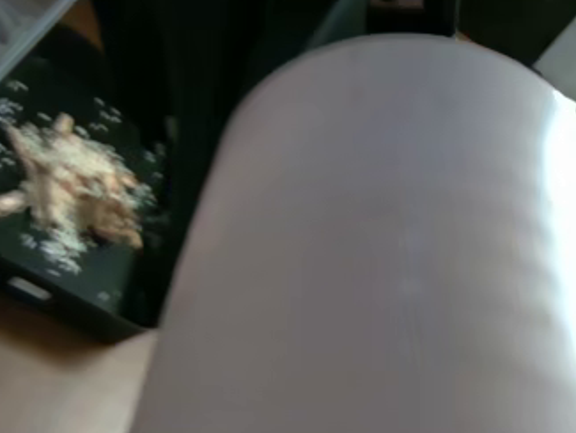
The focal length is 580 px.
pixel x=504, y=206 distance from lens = 75 millimetres
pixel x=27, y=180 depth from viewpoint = 499 millimetres
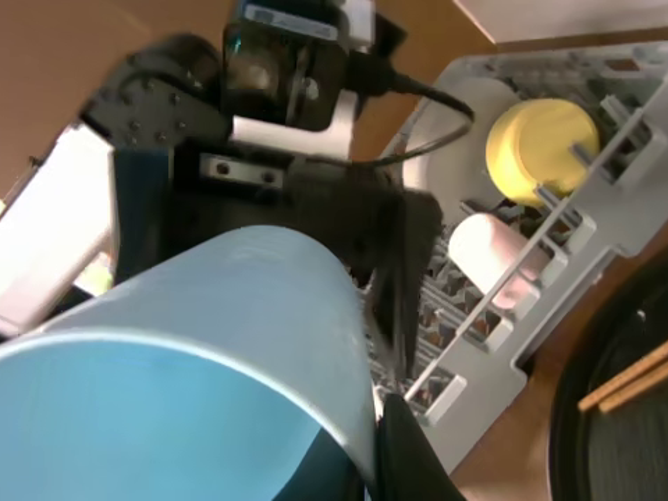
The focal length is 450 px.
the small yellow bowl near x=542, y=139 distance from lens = 442 millimetres
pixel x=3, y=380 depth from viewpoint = 77 millimetres
